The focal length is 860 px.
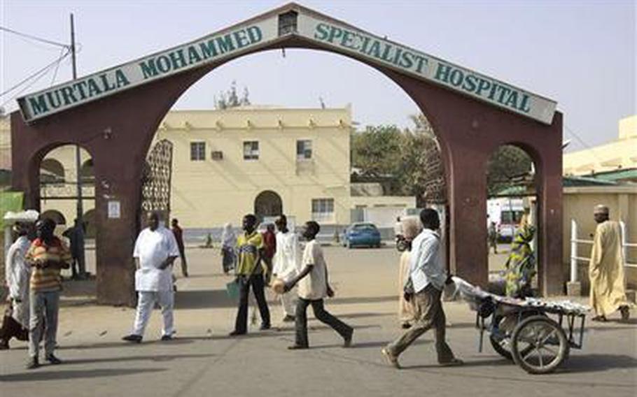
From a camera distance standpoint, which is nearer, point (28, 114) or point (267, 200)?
point (28, 114)

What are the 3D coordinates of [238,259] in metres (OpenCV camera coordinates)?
(-1.20, 0.92, 12.94)

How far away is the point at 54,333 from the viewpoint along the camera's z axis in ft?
34.5

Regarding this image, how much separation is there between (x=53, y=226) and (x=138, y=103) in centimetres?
644

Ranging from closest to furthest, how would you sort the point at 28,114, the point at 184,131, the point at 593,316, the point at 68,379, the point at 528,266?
the point at 68,379, the point at 528,266, the point at 593,316, the point at 28,114, the point at 184,131

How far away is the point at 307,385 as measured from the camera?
342 inches

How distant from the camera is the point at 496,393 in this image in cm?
827

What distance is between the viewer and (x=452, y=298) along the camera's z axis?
635 inches

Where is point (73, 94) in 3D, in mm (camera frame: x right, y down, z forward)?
(-4589, -1963, 16188)

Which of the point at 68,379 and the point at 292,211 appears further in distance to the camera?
the point at 292,211

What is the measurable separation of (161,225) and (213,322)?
8.74 feet

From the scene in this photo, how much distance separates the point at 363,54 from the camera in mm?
16281

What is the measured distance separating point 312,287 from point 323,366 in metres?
1.56

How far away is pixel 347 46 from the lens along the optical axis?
53.4 feet

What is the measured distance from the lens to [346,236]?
47375mm

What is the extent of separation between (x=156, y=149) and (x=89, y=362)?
36.5 ft

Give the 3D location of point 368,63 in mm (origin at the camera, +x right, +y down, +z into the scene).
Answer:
(962, -2591, 16594)

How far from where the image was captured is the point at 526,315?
31.6 feet

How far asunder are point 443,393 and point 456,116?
946 centimetres

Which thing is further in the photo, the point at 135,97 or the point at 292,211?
the point at 292,211

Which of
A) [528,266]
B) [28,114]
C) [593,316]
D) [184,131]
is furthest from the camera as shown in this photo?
[184,131]

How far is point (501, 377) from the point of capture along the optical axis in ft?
29.8

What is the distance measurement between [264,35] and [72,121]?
4038 millimetres
